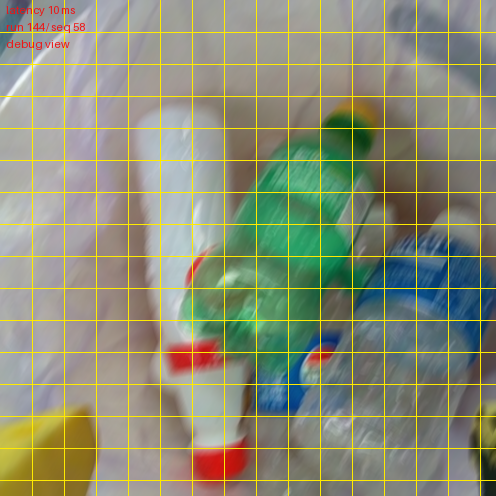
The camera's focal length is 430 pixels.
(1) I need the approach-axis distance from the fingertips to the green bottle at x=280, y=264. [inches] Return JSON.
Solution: {"value_in": 4.0}
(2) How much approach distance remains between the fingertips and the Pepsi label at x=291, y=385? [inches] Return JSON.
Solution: {"value_in": 4.3}
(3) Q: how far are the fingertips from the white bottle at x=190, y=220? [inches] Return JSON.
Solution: {"value_in": 6.3}
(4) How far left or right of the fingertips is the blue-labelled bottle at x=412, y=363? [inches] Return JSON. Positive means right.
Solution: {"right_in": 2.3}
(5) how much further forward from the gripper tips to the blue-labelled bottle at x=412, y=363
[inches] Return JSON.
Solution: {"value_in": 3.2}
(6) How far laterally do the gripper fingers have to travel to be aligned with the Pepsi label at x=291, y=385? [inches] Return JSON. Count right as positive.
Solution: {"right_in": 0.3}
